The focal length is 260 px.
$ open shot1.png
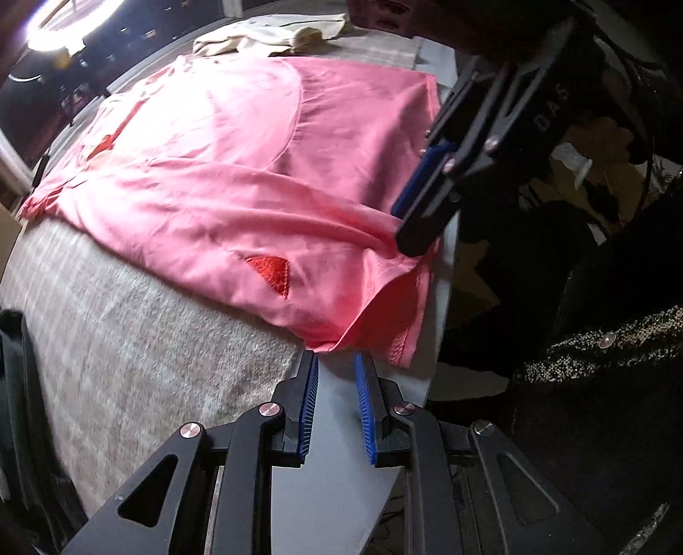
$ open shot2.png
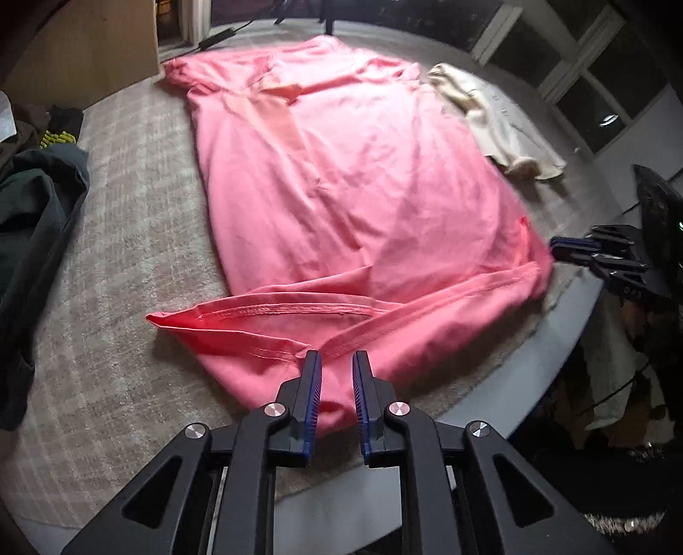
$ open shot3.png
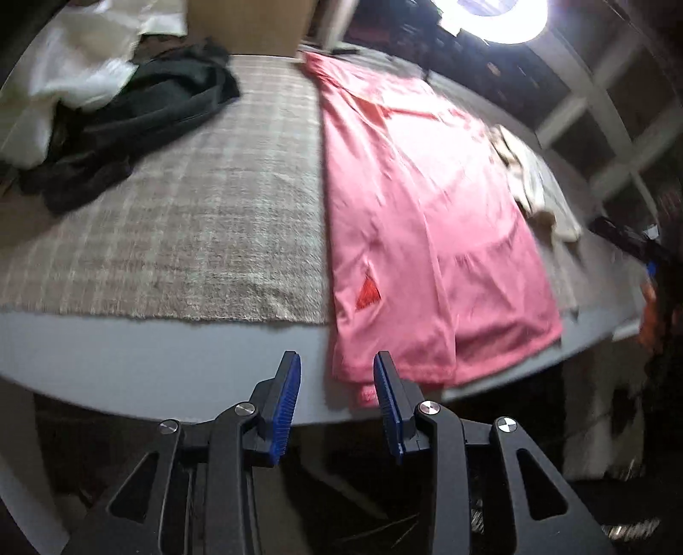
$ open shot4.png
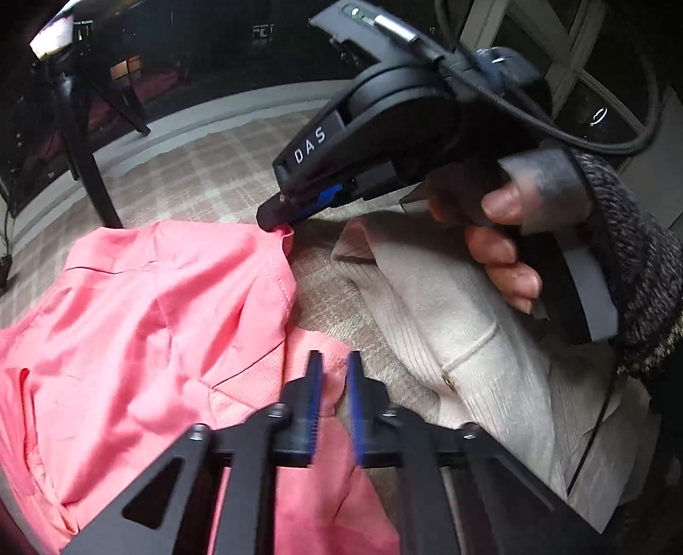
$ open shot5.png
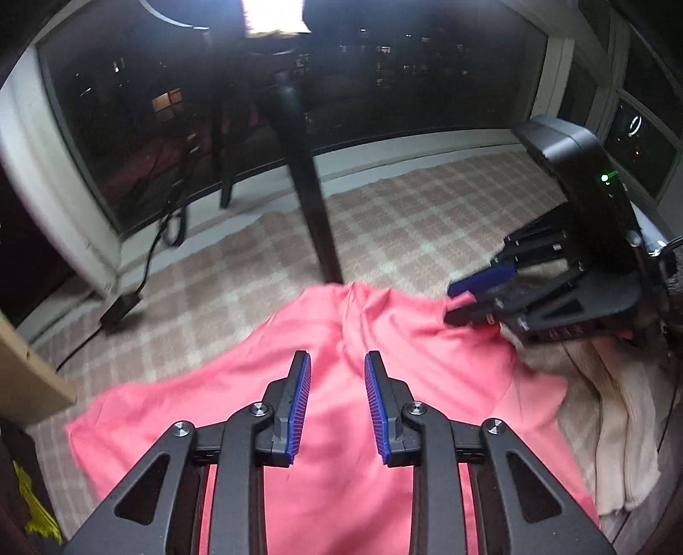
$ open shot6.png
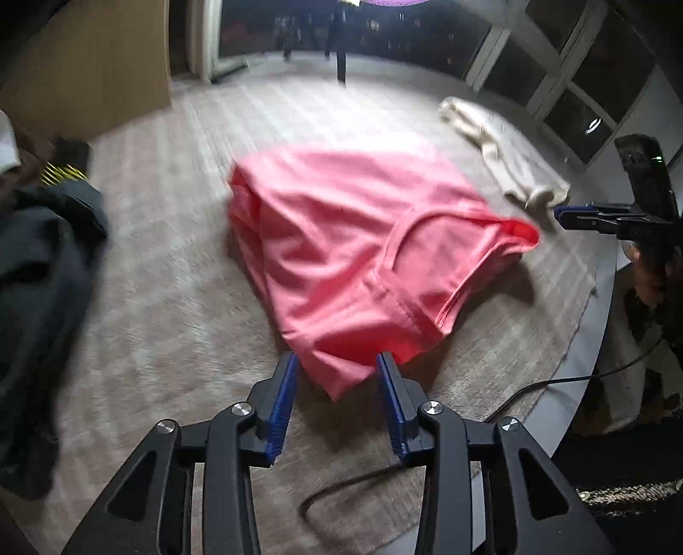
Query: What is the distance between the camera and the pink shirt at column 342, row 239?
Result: 17.8 cm
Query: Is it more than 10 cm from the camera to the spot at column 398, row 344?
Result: Yep
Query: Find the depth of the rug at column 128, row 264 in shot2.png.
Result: 15.5 cm
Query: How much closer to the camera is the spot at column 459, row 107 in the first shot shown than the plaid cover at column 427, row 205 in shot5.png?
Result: 17.9 cm
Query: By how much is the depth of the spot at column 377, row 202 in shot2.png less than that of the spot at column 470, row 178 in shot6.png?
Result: 9.9 cm
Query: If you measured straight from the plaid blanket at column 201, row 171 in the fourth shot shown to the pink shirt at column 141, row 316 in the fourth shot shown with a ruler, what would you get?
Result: 16.4 cm
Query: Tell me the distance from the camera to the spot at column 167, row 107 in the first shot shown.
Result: 23.7 cm
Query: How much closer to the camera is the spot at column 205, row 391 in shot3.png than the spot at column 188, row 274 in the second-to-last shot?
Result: 6.8 cm
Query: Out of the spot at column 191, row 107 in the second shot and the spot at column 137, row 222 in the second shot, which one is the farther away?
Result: The spot at column 191, row 107 in the second shot
